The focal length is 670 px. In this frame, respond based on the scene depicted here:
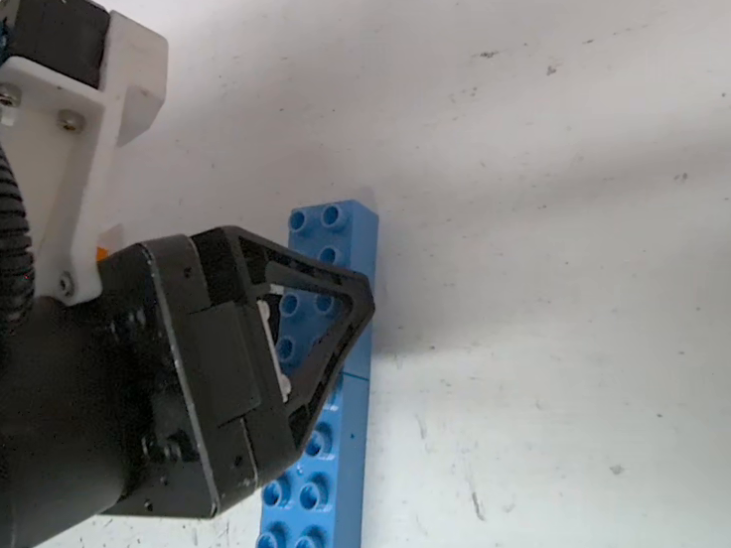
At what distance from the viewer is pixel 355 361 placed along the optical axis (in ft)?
0.83

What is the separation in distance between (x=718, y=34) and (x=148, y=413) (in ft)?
0.71

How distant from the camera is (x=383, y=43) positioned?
30.0 cm

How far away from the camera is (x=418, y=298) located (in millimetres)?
260

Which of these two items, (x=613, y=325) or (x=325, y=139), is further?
(x=325, y=139)

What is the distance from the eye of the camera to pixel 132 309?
174mm

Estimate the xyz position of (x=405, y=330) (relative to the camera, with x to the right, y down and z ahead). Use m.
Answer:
(0.016, 0.019, 0.259)

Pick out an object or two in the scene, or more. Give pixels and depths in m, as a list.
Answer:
- blue lego strip (343, 463): 0.240 m

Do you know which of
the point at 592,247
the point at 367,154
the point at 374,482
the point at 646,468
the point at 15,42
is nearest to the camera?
the point at 15,42

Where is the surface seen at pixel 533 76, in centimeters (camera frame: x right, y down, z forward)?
(6.7, -7.3, 25.7)

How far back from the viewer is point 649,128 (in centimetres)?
22.9

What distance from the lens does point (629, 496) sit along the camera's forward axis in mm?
206

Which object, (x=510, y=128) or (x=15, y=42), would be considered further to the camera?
(x=510, y=128)

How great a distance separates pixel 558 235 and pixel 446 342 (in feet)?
0.18

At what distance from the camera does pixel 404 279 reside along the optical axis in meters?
0.27

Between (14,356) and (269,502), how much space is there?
0.11 metres

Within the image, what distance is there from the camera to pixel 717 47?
223 mm

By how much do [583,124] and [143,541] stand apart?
9.59 inches
